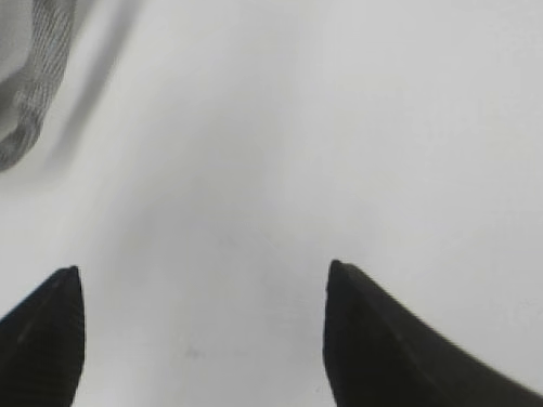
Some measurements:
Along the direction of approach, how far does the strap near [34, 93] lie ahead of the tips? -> It's 20.6 cm.
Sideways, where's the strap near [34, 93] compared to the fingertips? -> Probably 9.5 cm to the left.
